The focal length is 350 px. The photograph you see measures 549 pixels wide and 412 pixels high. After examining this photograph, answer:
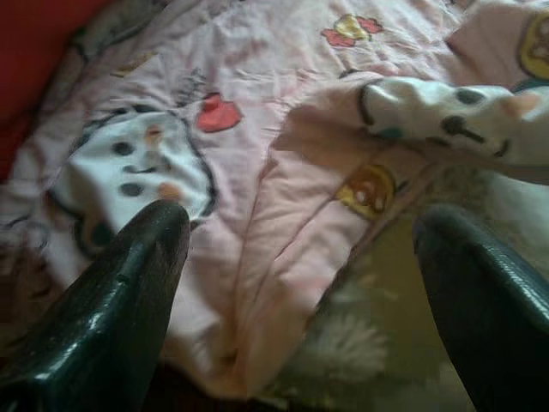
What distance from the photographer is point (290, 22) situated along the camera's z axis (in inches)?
22.81

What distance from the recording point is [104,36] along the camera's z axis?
584mm

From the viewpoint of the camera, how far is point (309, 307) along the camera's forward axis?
287 millimetres

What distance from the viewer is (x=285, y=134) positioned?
1.359 feet

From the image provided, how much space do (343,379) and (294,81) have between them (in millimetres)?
391

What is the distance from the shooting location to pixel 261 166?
0.410 meters

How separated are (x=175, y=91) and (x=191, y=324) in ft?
0.984

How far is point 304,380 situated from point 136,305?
34.2cm

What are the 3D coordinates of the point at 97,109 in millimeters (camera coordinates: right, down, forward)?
(-227, -124, 443)

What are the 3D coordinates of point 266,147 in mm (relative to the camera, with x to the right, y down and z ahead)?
(-12, -73, 431)

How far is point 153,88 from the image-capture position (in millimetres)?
456

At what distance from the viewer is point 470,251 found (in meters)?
0.075

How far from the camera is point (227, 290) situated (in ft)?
1.122

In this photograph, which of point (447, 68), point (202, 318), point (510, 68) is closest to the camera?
point (202, 318)

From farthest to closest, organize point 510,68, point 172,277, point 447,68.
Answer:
point 447,68 > point 510,68 > point 172,277

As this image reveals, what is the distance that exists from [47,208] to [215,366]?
0.812 ft

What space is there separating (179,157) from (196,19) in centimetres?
29.6

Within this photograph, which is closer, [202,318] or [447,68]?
[202,318]

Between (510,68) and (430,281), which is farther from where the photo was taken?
(510,68)

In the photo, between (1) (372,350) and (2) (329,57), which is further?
(2) (329,57)

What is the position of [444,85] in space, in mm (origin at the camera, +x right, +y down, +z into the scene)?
(172, -123, 352)

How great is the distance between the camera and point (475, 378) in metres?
0.073

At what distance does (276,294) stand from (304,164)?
0.501 feet
